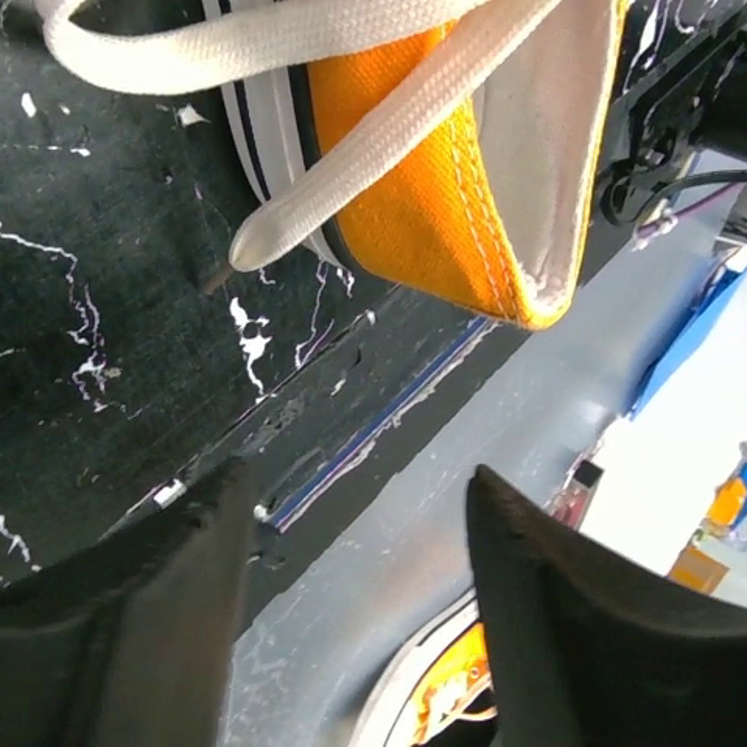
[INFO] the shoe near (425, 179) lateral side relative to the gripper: right
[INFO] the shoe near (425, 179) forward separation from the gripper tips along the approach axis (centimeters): 3.1
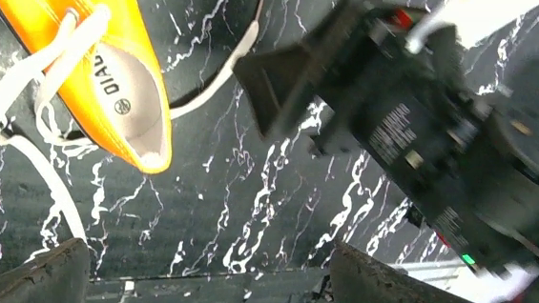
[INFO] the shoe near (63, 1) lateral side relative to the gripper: left
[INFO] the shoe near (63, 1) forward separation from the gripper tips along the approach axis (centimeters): 12.8
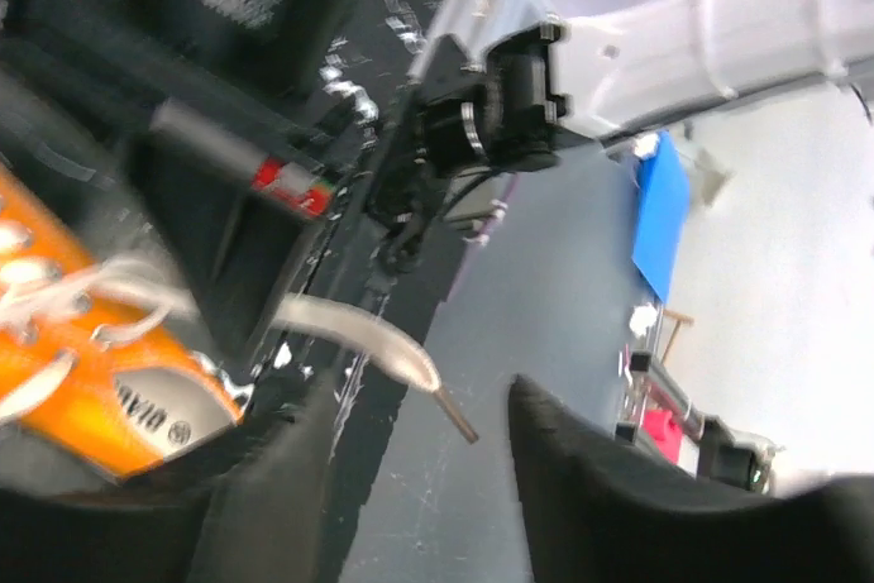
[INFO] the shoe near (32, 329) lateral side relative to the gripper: left
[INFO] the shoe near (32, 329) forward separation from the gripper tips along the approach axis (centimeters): 5.8
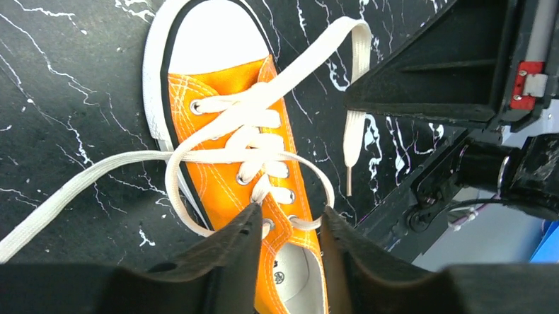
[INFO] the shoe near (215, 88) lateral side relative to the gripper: left
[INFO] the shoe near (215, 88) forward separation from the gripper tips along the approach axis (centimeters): 6.7
